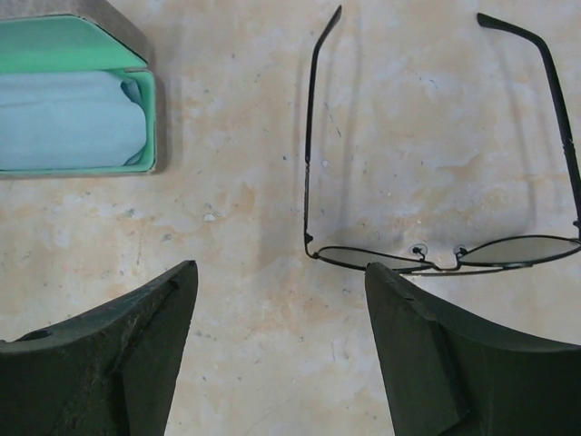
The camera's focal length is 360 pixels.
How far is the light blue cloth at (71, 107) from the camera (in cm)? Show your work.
Actual size ≈ 6.1 cm
Edge pixels: (70, 72), (73, 168)
Size in the image = √((73 - 70)² + (168 - 72)²) = 96 px
Distance from the camera = focal length · actual size / size in the image = 360 · 6.1 / 96 = 22.9 cm
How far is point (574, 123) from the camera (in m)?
0.212
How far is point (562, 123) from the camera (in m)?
0.213
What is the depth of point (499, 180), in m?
0.217
